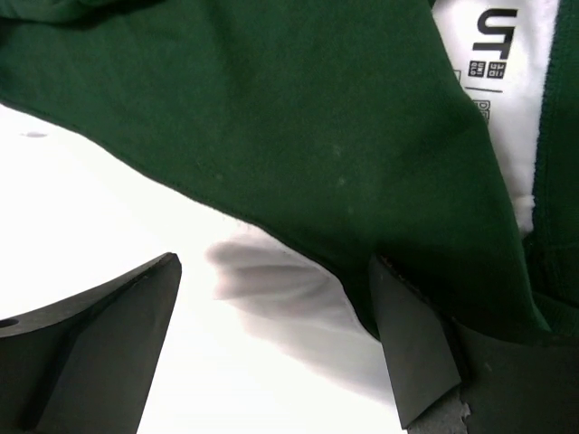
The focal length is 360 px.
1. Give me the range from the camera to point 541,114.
Relative to the camera, point 541,114 sits at a depth of 10.4 centimeters.
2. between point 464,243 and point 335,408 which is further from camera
Seen from the camera, of point 464,243 and point 335,408 the further one is point 335,408.
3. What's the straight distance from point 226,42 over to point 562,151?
Between point 226,42 and point 562,151, the distance is 12.3 centimeters.
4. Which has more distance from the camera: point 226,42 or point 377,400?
Depth comparison of point 377,400 and point 226,42: the farther is point 377,400.
